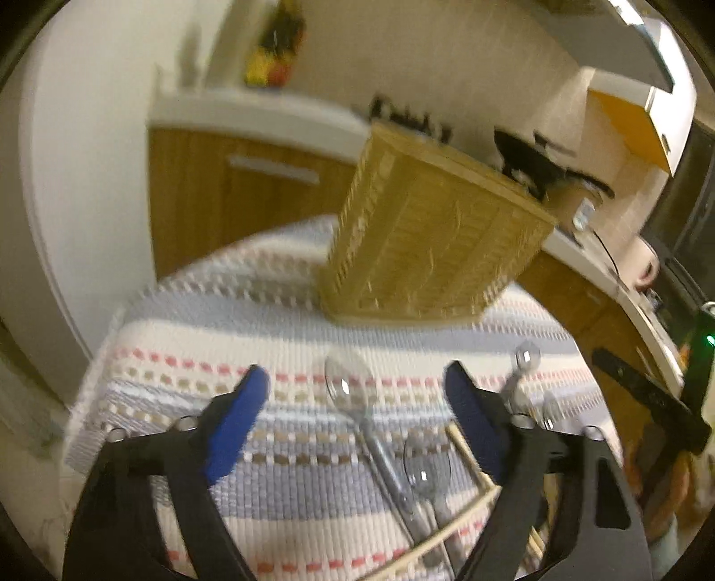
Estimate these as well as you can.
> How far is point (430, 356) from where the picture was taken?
Around 22.6 cm
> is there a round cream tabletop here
Nope
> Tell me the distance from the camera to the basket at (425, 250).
Around 18.6 cm
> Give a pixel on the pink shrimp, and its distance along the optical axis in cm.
There isn't a pink shrimp in this view.
